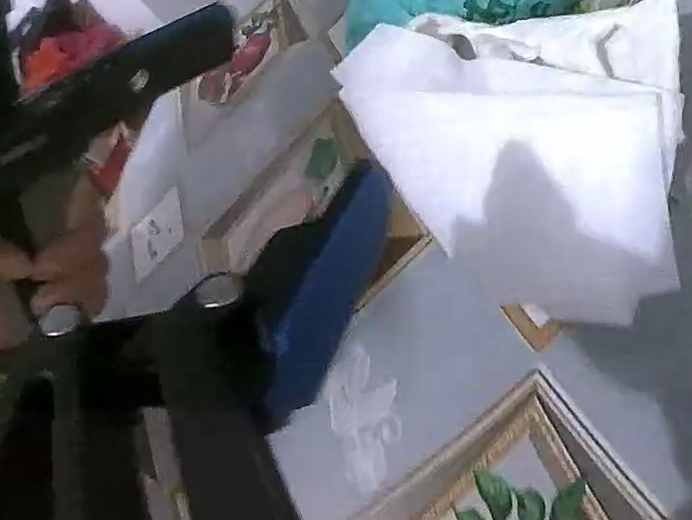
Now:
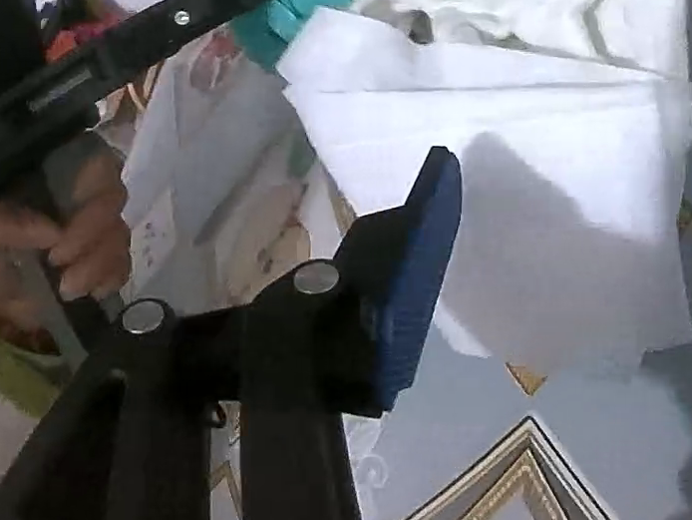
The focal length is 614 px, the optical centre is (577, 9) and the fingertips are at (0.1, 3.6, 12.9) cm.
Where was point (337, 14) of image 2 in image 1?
[397, 31]
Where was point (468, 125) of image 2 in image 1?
[504, 121]
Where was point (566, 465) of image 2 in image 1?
[569, 408]
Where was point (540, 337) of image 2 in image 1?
[551, 302]
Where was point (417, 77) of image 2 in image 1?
[464, 83]
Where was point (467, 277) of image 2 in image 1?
[489, 253]
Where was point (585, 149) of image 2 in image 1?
[596, 143]
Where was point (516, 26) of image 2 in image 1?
[541, 51]
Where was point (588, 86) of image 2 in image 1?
[602, 95]
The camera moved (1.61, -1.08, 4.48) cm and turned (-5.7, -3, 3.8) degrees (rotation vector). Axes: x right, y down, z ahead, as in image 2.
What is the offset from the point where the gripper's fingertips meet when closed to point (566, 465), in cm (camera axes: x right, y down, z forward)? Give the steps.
In image 1: (569, 408)
Lens distortion: too large to triangulate
Depth ≈ 12.3 cm
Right of the camera ≈ -0.3 cm
Down from the camera ≈ 11.4 cm
From the fingertips = (right, down, depth) - fingertips = (-0.3, 11.4, 12.3) - (0.1, 3.6, 12.9) = (-0.4, 7.8, -0.6) cm
Between the fingers? no
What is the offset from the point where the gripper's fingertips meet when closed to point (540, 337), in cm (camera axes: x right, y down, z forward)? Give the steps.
In image 1: (551, 302)
Lens distortion: too large to triangulate
Depth ≈ 12.6 cm
Right of the camera ≈ -0.8 cm
Down from the camera ≈ 7.5 cm
From the fingertips = (right, down, depth) - fingertips = (-0.8, 7.5, 12.6) - (0.1, 3.6, 12.9) = (-0.9, 3.9, -0.3) cm
Between the fingers? no
